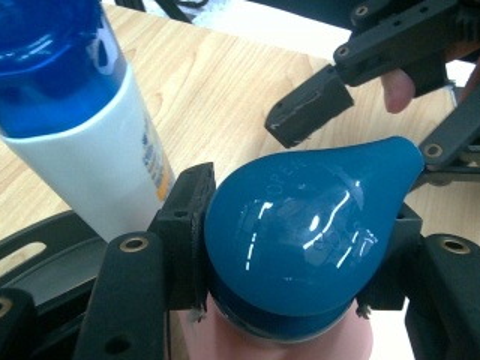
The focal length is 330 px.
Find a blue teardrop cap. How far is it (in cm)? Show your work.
Position in the image: (305, 206)
Edge pixels: (208, 248), (394, 223)
Size in pixels = sqrt((394 - 208)^2 + (248 - 223)^2) = 188 px
Actual size: about 4.2 cm
Distance from the camera = focal length * actual size / size in pixels = 330 * 4.2 / 188 = 7.4 cm
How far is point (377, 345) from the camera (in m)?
0.177
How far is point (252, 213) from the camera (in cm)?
7.0
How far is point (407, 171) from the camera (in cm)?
8.0
